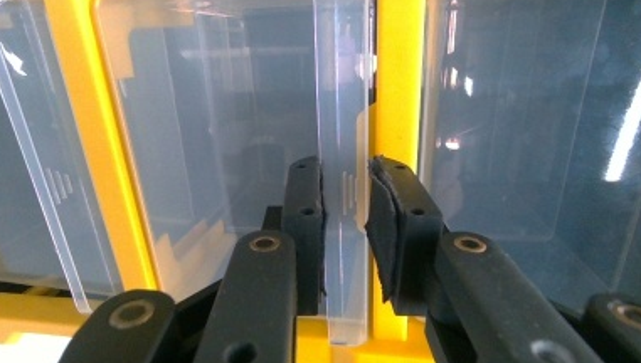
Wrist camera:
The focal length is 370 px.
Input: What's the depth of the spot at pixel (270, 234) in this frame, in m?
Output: Somewhere near 0.079 metres.
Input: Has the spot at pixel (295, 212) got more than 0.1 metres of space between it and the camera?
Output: nope
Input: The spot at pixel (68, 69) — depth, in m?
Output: The depth is 0.108 metres.
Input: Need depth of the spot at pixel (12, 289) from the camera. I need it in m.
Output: That's 0.155 metres.
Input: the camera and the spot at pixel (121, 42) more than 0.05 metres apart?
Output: yep
